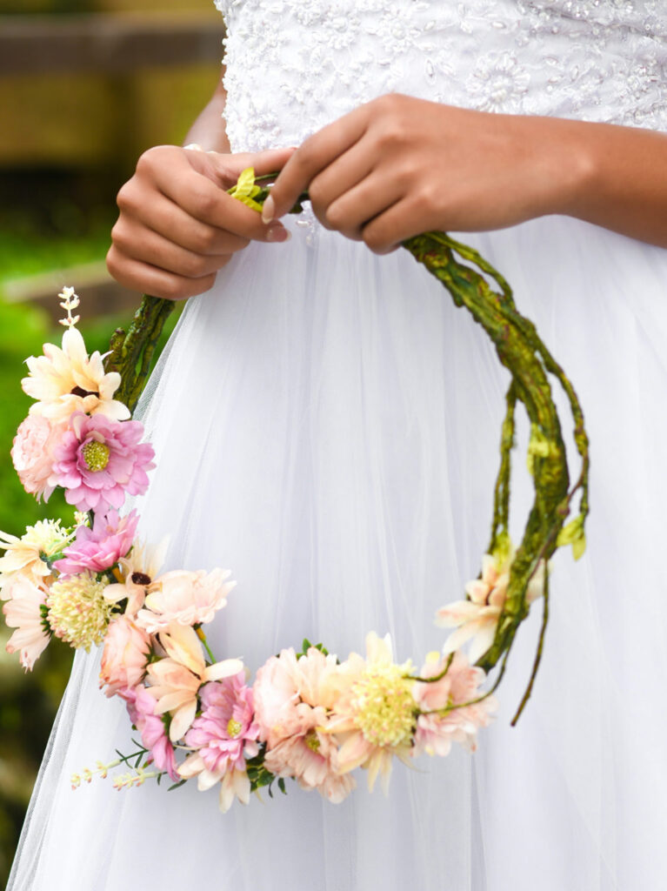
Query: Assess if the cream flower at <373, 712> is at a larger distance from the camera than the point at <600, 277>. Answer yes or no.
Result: no
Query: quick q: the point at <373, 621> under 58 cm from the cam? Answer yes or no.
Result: no
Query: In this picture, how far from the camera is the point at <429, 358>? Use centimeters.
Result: roughly 98.4 cm
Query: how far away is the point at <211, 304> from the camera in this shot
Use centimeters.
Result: roughly 103.1 cm
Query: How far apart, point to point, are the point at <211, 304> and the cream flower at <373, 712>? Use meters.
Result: roughly 0.311 m
